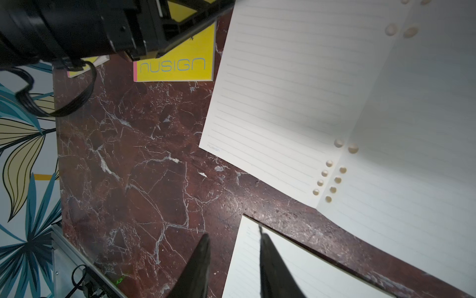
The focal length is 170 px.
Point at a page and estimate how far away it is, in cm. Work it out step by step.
Pixel: (306, 52)
Edge pixels: (227, 38), (363, 104)
Size in pixels = √((363 − 227)² + (104 − 38)²) = 151 px
True size ≈ 14.9 cm
Distance = focal length × true size ÷ size in pixels = 170 × 14.9 ÷ 151 = 16.8 cm
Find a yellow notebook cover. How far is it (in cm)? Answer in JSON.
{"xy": [187, 63], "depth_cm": 21.7}
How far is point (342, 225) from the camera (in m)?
0.15
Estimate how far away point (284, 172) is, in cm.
17.4
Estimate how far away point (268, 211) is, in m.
0.19
